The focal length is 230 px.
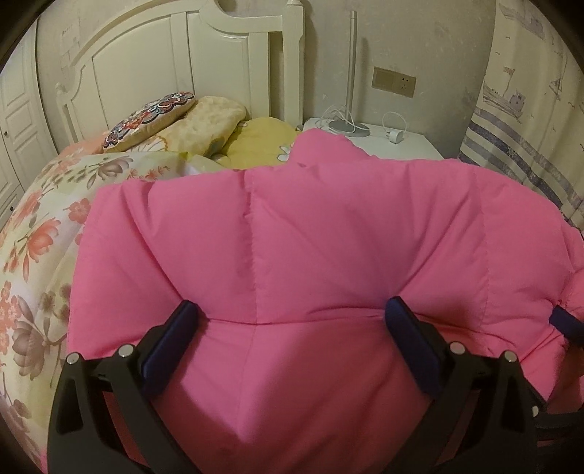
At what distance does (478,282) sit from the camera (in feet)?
0.268

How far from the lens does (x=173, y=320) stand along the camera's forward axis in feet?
0.279

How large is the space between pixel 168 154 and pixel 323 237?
0.235 metres

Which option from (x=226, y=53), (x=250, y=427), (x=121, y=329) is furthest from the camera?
(x=226, y=53)

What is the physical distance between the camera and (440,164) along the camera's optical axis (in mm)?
98

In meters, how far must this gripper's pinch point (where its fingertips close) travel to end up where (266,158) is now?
0.534

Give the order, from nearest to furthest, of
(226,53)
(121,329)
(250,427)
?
(250,427) → (121,329) → (226,53)

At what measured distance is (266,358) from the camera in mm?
85

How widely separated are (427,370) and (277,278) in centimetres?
7.4

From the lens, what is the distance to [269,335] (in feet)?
0.313

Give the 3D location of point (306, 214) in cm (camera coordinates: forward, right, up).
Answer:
(9.8, 0.7, 1.1)

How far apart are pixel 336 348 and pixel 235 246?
2.54 inches

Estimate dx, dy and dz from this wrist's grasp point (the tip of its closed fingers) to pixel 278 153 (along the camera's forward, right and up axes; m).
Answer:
(0.472, -0.036, 0.280)

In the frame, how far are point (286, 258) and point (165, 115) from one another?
691 millimetres

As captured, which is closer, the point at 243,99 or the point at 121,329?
the point at 121,329

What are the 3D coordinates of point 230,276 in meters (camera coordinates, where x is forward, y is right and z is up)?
(0.101, -0.028, -0.016)

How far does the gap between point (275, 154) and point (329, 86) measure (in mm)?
403

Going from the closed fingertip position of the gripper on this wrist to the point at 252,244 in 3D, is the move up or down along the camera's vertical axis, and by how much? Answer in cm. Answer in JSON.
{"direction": "up", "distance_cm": 3.3}

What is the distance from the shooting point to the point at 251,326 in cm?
10.2

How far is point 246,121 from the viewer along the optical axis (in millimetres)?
726

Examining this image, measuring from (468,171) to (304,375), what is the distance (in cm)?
13.1

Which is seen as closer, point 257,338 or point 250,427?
point 250,427

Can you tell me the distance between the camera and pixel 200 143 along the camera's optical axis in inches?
21.36

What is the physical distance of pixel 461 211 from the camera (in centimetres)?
8.6

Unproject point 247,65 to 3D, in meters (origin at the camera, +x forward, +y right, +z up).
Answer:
(0.629, -0.159, 0.643)

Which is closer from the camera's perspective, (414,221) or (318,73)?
(414,221)

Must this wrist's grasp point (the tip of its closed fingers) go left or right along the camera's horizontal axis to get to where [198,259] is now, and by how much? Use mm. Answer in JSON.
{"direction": "left", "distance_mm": 44}
